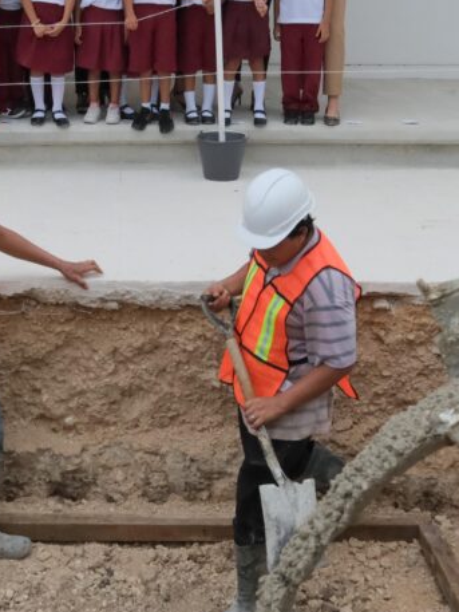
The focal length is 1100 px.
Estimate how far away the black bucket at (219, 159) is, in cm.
640.2
